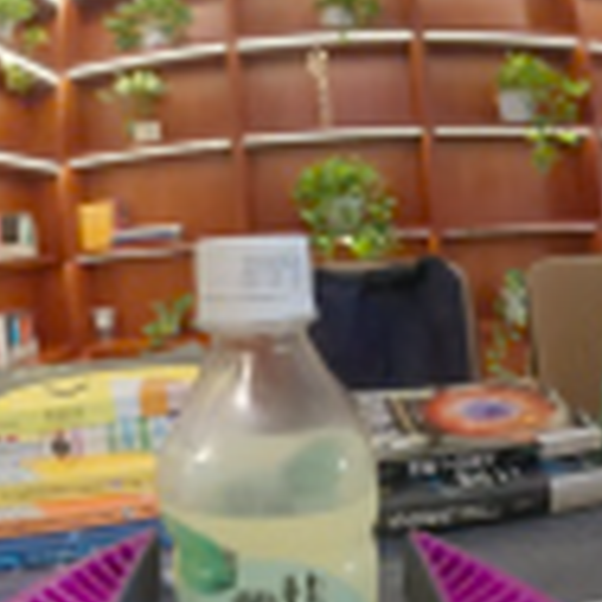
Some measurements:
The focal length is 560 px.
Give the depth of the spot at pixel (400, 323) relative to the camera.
1.03m from the camera.
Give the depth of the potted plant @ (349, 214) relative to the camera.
2.26m from the camera.
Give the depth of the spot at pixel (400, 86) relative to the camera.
2.37m from the camera.
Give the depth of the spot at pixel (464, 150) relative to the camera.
2.37m from the camera.
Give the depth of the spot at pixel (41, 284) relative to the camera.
2.49m from the camera.
